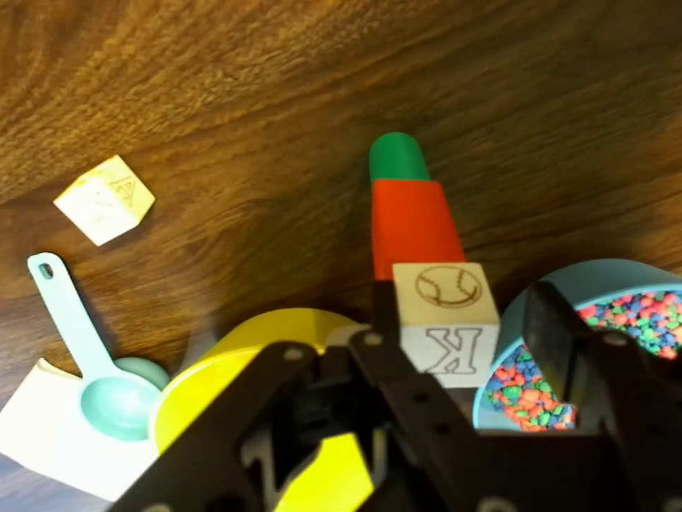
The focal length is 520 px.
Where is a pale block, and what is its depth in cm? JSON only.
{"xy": [445, 301], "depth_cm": 15.7}
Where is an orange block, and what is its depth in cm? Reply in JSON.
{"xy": [413, 230], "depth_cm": 19.2}
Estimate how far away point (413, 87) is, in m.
0.26
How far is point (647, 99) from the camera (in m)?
0.27
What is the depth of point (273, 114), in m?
0.27
